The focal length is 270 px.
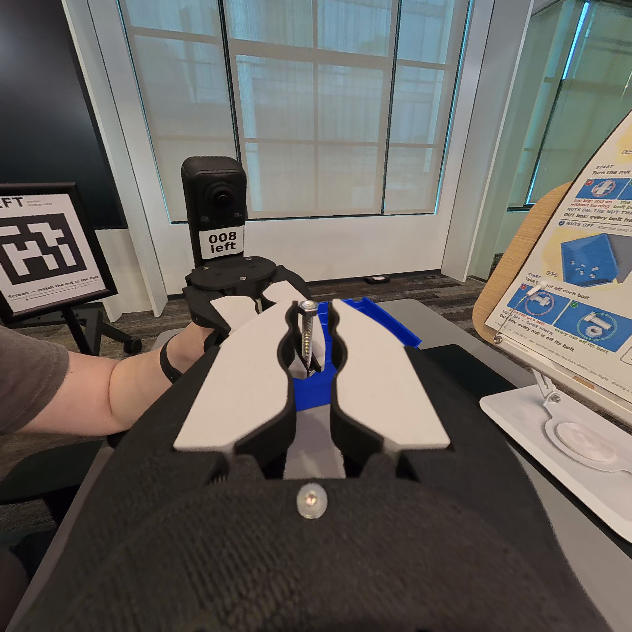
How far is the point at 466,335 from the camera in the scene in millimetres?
657

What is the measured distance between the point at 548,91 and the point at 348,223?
276.0cm

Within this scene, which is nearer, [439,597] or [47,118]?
[439,597]

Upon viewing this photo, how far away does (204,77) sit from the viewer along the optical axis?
2.224m

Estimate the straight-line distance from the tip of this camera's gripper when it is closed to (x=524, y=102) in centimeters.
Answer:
382.9

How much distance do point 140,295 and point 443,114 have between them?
3.628 meters

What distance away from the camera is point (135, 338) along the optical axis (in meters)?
2.114

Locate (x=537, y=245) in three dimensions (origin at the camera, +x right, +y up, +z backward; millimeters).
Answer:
(307, 98, -367)

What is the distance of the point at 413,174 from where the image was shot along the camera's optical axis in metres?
3.017

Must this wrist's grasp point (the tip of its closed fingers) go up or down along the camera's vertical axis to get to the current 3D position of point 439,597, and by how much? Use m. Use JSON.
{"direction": "down", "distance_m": 0.048}

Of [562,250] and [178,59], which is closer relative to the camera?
[562,250]

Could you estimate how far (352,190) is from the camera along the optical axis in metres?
2.917

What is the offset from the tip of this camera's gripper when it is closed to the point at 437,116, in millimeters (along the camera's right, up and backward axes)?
(1297, 2122, -2686)

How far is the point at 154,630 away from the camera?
0.121 ft

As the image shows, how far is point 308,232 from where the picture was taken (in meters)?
2.913

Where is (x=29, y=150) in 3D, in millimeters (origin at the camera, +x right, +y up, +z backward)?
(-1079, 622, -999)

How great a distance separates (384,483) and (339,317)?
68mm

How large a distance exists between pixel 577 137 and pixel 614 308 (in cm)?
487.4

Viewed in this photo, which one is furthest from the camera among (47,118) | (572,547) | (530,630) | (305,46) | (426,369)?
(305,46)

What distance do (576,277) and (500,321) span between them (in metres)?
0.097

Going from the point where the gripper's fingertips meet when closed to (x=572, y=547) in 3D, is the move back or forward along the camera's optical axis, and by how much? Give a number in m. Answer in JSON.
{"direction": "forward", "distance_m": 0.130}

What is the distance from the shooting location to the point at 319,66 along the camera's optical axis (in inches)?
94.67

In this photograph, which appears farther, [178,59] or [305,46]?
[305,46]

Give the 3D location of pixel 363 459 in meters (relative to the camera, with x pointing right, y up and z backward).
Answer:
(0.013, -0.039, -0.072)

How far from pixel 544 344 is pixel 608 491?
18.8cm

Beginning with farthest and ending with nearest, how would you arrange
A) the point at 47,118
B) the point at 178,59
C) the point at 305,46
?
the point at 305,46 > the point at 178,59 > the point at 47,118

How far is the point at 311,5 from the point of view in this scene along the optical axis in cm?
221.9
